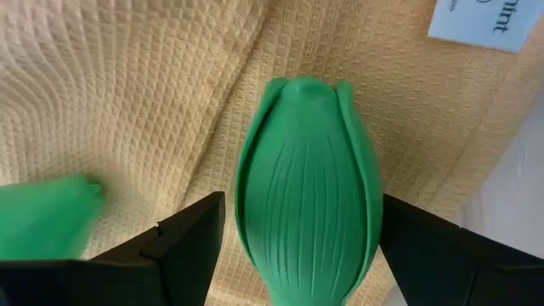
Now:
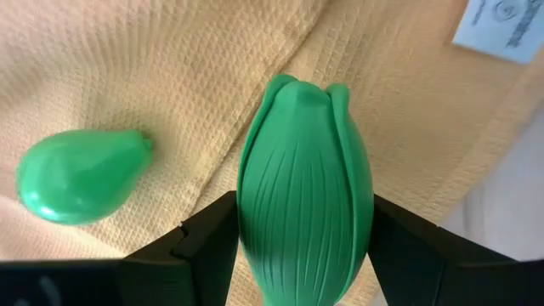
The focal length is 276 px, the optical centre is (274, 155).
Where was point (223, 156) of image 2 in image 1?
[184, 193]
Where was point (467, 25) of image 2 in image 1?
[444, 12]
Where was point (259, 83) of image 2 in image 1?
[209, 107]
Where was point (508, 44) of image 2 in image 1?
[495, 29]
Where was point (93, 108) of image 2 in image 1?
[25, 155]
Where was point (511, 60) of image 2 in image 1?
[500, 48]
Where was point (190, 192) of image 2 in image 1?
hidden
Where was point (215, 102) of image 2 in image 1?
[162, 134]
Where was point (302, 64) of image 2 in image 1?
[254, 79]
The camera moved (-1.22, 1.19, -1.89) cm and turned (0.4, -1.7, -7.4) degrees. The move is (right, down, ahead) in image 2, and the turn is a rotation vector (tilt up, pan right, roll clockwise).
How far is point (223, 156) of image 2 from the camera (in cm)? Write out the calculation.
In image 1: (184, 193)
Lens distortion: small
Without the rotation = (184, 193) rotated by (-0.4, 1.7, 7.4) degrees = (189, 183)
Shift in x = 189 - 223 = -34 px
Pixels from centre = 189 - 274 = -85 px
Depth = (focal length · move right - pixels from centre · move ahead) / shift = (276 · (-1.22) - (-85) · (-1.89)) / (-34) = (-336.72 - 160.65) / (-34) = -497.37 / (-34) = 14.6 cm
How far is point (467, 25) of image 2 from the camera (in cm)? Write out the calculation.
In image 1: (444, 12)
Lens distortion: small
Without the rotation = (444, 12) rotated by (-0.4, 1.7, 7.4) degrees = (472, 36)
Shift in y = 36 - 25 = 11 px
Pixels from centre = 36 - 155 = -119 px
Depth = (focal length · move down - pixels from centre · move ahead) / shift = (276 · 1.19 - (-119) · (-1.89)) / 11 = (328.44 - 224.91) / 11 = 103.53 / 11 = 9.4 cm
